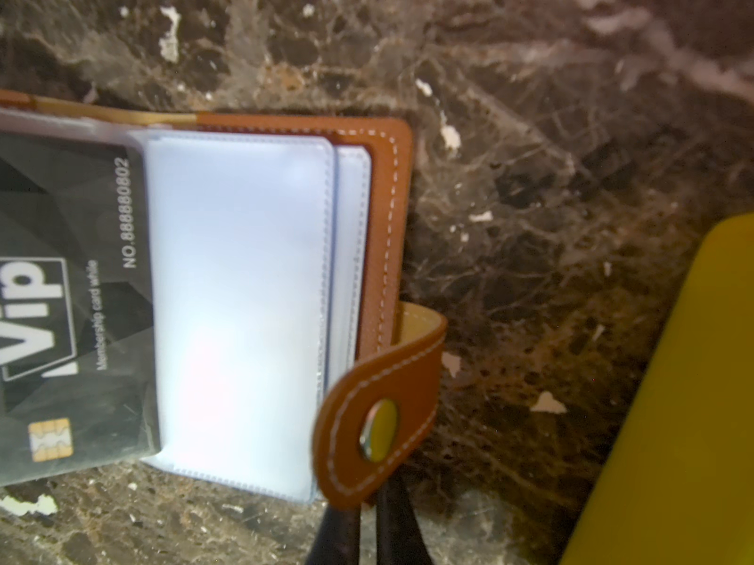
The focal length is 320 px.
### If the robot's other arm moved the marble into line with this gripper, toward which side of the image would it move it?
left

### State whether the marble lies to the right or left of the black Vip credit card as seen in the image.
right

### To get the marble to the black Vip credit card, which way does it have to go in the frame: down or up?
down

